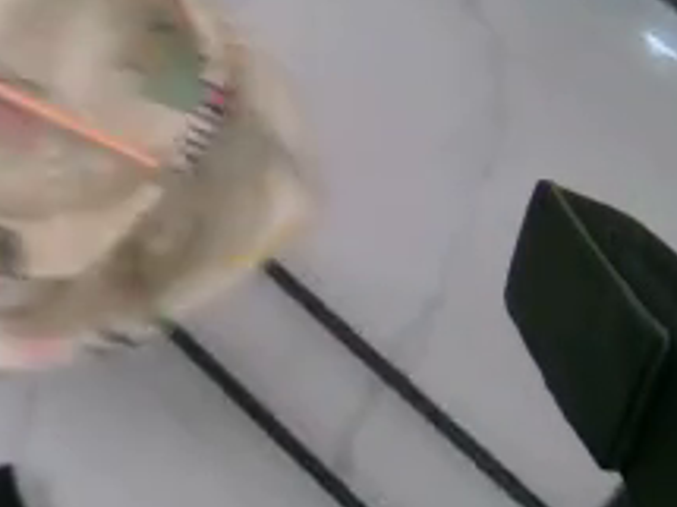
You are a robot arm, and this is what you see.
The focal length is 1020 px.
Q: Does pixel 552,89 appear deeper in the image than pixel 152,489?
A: Yes
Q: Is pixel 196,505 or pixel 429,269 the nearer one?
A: Pixel 196,505
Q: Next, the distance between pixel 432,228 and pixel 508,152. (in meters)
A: Roughly 0.16 m
